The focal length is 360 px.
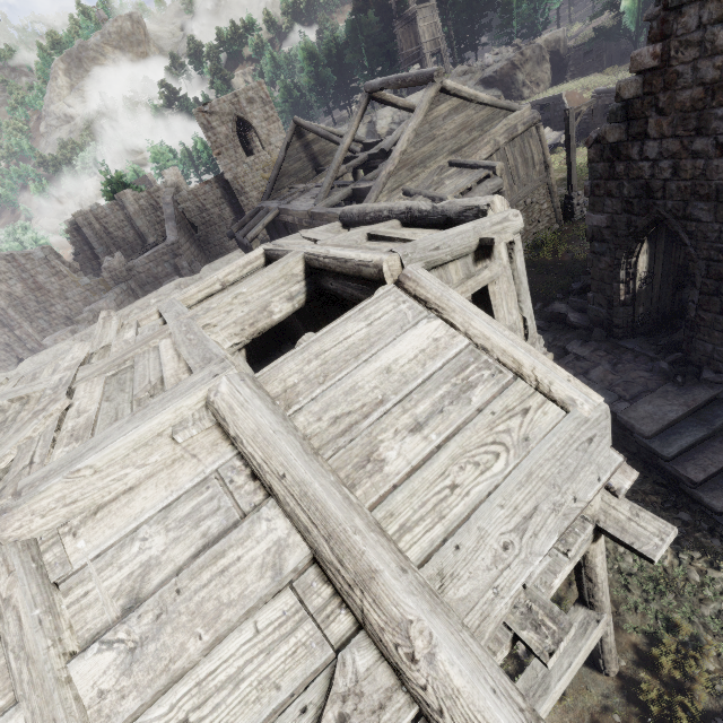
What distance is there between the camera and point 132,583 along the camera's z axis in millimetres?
2826

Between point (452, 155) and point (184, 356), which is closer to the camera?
point (184, 356)

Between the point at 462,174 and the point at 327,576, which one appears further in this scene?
the point at 462,174

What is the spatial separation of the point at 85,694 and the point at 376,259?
457 cm

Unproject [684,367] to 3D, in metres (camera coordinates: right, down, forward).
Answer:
(8.43, 0.16, 9.45)

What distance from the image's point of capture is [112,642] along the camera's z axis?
8.43ft

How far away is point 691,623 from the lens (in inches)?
277

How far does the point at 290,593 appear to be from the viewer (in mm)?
2689

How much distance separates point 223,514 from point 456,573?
6.39 feet

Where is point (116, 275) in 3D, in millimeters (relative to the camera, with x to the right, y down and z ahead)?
(-19102, -6750, 28234)

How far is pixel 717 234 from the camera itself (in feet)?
24.4

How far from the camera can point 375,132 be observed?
42469 millimetres

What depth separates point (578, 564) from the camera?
5.04m

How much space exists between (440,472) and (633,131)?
9.35 metres

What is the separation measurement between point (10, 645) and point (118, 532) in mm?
874

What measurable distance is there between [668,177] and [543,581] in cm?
873

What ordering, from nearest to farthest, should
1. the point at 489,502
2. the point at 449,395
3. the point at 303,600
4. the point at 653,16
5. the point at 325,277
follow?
the point at 303,600 < the point at 489,502 < the point at 449,395 < the point at 325,277 < the point at 653,16

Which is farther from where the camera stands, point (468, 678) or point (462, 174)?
point (462, 174)

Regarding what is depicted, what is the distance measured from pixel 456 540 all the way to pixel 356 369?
179 cm

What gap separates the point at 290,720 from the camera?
238 cm

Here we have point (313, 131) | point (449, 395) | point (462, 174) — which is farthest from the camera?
point (313, 131)

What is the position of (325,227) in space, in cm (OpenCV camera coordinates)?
(-85, -318, 859)

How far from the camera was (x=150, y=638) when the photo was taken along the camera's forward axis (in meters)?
2.57
